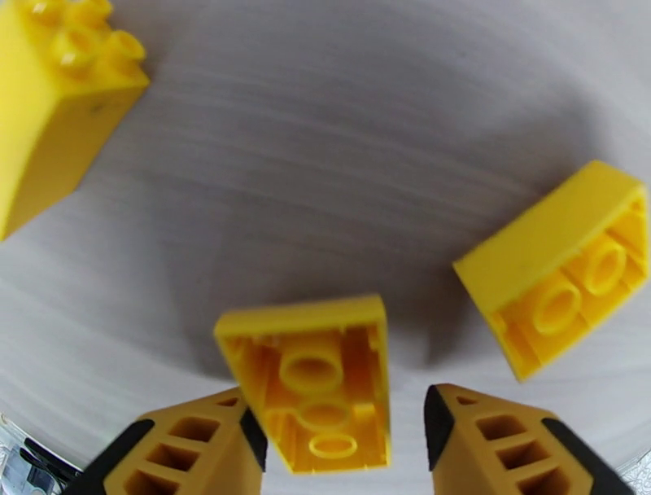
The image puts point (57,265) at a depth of 7.6 centimetres.
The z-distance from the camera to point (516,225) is 7.0 centimetres.
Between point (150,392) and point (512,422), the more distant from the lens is point (150,392).
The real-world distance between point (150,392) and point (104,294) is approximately 4.3 centimetres.
